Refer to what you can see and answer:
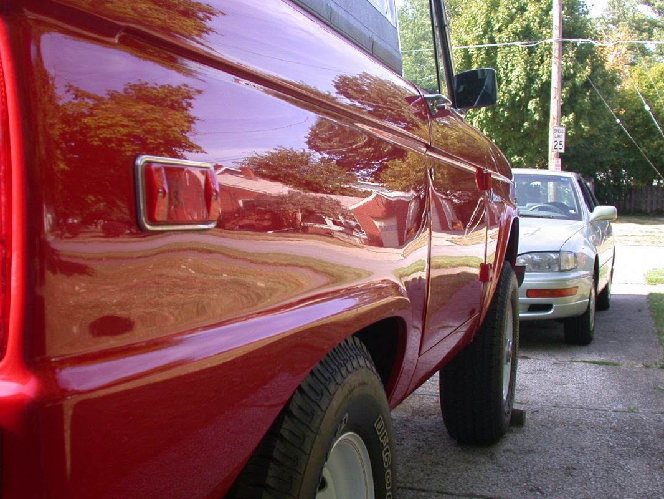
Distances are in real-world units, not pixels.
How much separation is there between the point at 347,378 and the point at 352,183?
0.45 meters

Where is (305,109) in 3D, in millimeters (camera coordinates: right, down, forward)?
(-55, -293, 1586)

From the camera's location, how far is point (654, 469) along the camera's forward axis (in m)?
3.70

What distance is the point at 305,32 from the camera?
5.42 feet

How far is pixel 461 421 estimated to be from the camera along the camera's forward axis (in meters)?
3.86

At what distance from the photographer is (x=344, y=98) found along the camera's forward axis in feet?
5.89

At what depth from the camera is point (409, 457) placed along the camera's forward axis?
12.7 feet

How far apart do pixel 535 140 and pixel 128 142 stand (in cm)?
2694

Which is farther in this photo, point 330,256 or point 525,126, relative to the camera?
point 525,126

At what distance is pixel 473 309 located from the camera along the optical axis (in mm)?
3210

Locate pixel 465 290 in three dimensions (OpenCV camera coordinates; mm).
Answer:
(530, 164, 3008)

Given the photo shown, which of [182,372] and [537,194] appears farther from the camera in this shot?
[537,194]

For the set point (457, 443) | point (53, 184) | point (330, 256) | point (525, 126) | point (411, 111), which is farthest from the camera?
point (525, 126)

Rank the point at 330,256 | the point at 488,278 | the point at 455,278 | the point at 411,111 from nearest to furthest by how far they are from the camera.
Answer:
the point at 330,256
the point at 411,111
the point at 455,278
the point at 488,278

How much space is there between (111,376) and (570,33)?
27864mm

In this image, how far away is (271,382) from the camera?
138 centimetres

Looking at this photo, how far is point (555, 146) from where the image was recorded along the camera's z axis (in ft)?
56.6

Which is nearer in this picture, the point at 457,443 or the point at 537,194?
the point at 457,443

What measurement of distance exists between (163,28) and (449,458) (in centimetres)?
318

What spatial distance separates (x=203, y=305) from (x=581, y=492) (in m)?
2.80

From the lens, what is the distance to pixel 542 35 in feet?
84.5

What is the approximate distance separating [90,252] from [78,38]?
292 mm

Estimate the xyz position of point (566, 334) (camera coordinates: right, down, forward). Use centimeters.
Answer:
(210, 76, 682)
